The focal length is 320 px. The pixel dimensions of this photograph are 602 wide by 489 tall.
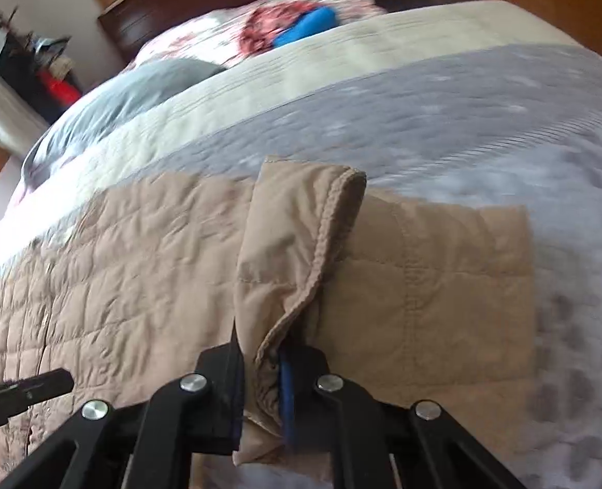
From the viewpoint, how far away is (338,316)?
13.9cm

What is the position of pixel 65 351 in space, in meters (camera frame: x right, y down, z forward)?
(-0.212, 0.099, 0.220)

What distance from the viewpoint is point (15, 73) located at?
1188 mm

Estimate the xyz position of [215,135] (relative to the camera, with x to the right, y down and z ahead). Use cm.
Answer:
(-9.4, -12.2, 33.3)

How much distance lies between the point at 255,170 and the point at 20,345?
337 millimetres

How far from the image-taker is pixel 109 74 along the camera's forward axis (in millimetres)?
1939

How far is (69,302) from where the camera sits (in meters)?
0.253

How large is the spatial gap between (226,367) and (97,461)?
4.3 centimetres

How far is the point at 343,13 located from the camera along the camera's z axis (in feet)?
3.811

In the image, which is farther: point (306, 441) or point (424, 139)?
point (424, 139)

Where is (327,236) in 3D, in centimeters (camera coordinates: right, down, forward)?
(0.9, -0.3, 10.7)

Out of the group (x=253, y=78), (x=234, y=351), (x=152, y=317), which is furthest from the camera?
(x=253, y=78)

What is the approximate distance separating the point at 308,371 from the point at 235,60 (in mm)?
1466

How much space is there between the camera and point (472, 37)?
0.964 ft

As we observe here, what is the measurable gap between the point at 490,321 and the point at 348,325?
7.2 centimetres

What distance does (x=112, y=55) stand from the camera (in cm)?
184.5

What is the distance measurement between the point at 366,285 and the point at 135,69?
3.133 feet

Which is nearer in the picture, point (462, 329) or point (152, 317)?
point (462, 329)

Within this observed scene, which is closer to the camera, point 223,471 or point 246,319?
point 246,319

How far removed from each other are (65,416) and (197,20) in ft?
7.517

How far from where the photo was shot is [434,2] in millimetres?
1575

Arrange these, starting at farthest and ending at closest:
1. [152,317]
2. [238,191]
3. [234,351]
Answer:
[238,191], [152,317], [234,351]

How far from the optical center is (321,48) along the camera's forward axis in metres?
0.376
